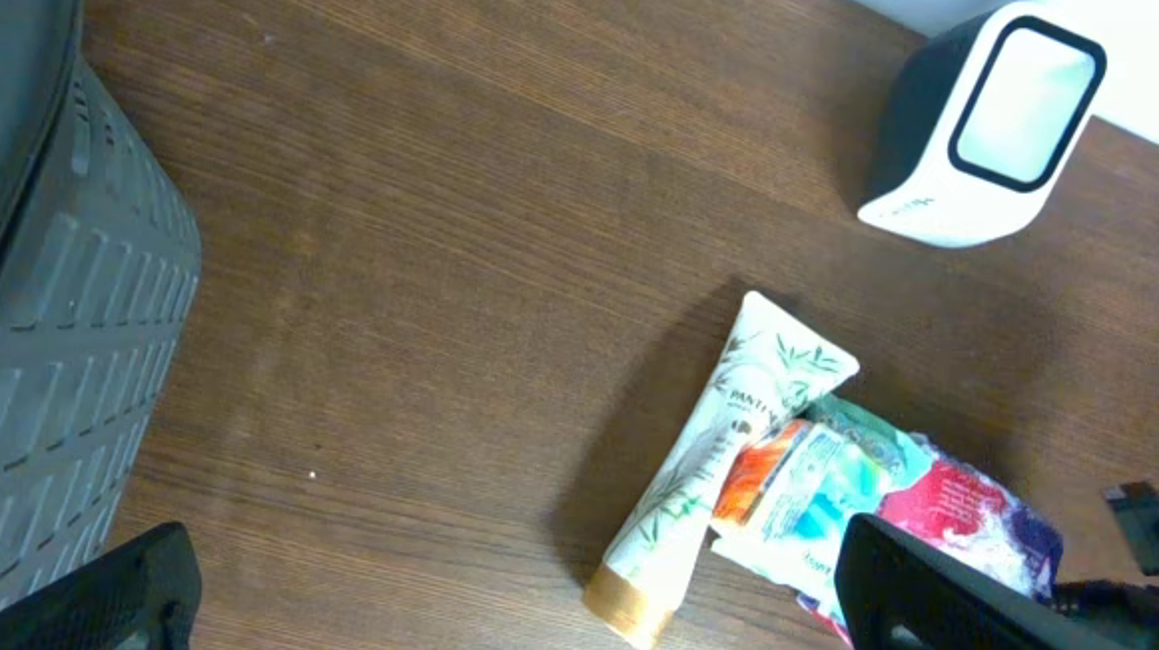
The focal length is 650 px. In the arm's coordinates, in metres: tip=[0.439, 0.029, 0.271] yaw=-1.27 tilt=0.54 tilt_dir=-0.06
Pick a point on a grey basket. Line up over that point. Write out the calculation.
Grey basket: at (38, 407)
Going straight down, the gripper lands at: (419, 406)
Gap right in the image ≈ -0.107 m
Gap up in the image ≈ 0.015 m
Image right, in the arm's axes = (cos(yaw), sin(yaw)) = (cos(-1.27), sin(-1.27)) = (0.296, -0.955)
Image up, in the arm's axes = (-sin(yaw), cos(yaw)) = (0.955, 0.296)
Move = gap right · image right + gap up · image up = -0.107 · (0.296, -0.955) + 0.015 · (0.955, 0.296) = (-0.017, 0.107) m
Goal = tip + move = (0.439, 0.029) + (-0.017, 0.107) = (0.422, 0.136) m
Length of the move = √((-0.017)² + 0.107²) = 0.108 m
Lined up before the move (within 0.02 m)? 0.108 ≥ 0.02, so no
